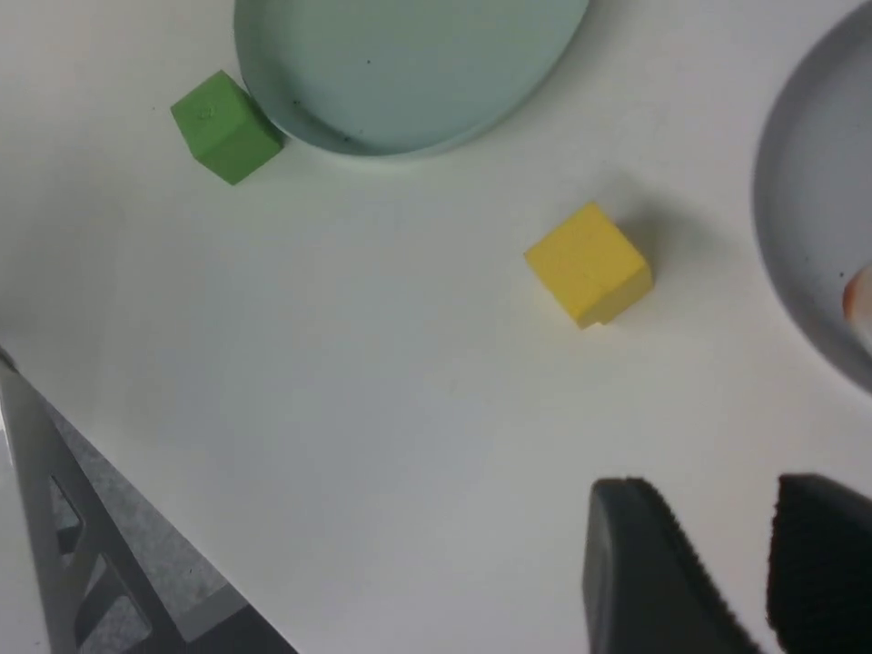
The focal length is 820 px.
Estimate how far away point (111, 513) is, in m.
0.558
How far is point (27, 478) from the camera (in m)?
0.476
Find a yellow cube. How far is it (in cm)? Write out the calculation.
Location: (589, 264)
Edge pixels: (559, 227), (623, 309)
Size in the image = √((623 − 559)² + (309 − 227)²) = 104 px
Actual size ≈ 4.2 cm
Distance from the camera = focal length × actual size ÷ size in the image = 820 × 4.2 ÷ 104 = 33.1 cm
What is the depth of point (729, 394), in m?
0.322
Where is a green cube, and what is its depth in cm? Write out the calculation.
Location: (230, 133)
Edge pixels: (194, 90), (255, 169)
Size in the image = √((255 − 194)² + (169 − 90)²) = 100 px
Actual size ≈ 4.8 cm
Distance from the camera = focal length × actual size ÷ size in the image = 820 × 4.8 ÷ 100 = 39.4 cm
